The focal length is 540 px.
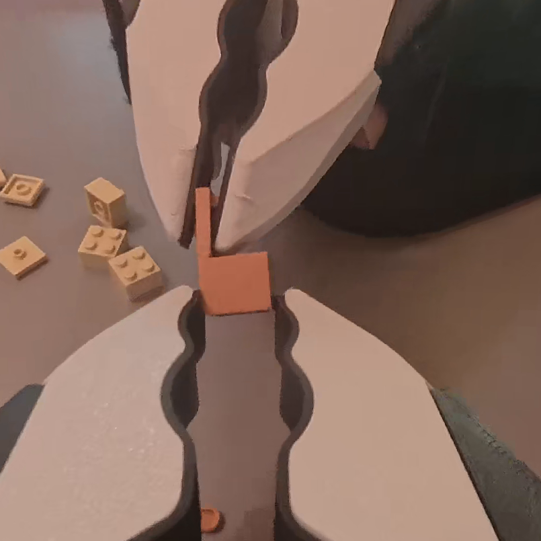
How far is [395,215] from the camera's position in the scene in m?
0.25

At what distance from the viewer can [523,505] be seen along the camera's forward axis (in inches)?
2.84

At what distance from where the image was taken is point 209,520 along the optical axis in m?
0.16

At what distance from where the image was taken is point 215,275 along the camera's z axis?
0.12 metres

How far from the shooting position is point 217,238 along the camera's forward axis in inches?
4.98

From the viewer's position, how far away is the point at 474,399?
199mm

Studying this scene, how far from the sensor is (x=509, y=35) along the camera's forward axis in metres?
0.27
